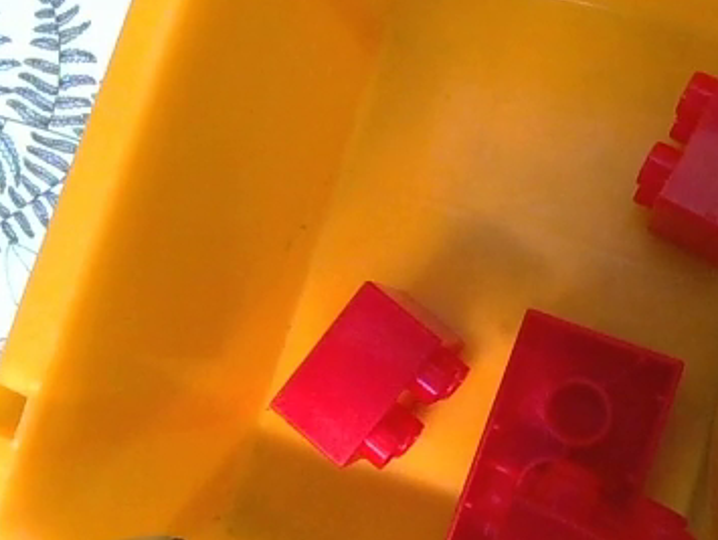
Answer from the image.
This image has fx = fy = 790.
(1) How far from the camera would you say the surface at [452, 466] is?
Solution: 17.6 cm
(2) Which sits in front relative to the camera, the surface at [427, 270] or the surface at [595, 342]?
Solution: the surface at [595, 342]
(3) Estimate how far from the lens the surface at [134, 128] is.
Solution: 12.2 cm
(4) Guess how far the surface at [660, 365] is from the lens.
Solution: 14.5 cm
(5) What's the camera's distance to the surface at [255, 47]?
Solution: 14.3 cm
